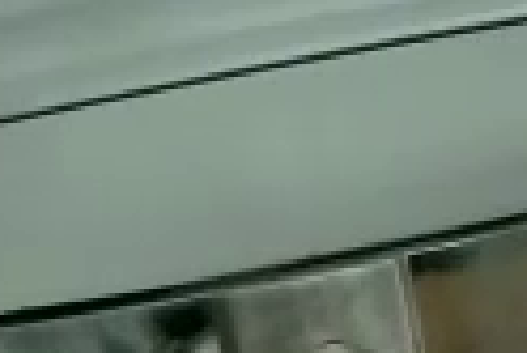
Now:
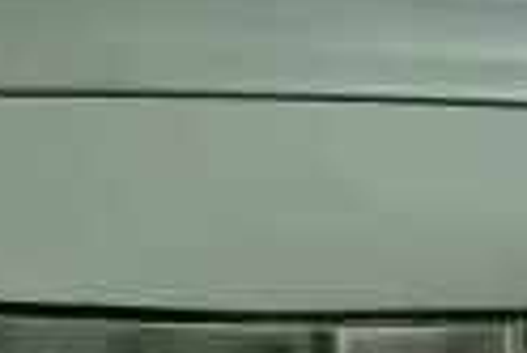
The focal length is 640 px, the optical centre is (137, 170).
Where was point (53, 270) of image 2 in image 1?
out of view
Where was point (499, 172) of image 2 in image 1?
[391, 111]
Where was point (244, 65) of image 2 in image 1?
[131, 63]
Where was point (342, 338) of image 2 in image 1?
[262, 295]
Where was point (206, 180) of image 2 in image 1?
[115, 176]
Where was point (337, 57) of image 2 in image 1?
[217, 36]
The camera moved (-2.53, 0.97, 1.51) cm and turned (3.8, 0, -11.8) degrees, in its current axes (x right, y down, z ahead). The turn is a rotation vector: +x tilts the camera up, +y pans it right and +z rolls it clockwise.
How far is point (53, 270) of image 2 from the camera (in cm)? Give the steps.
In image 1: out of view, so can't triangulate
Depth ≈ 16.0 cm
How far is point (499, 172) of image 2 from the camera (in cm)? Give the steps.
In image 1: (391, 111)
Lens distortion: too large to triangulate
Depth ≈ 16.3 cm
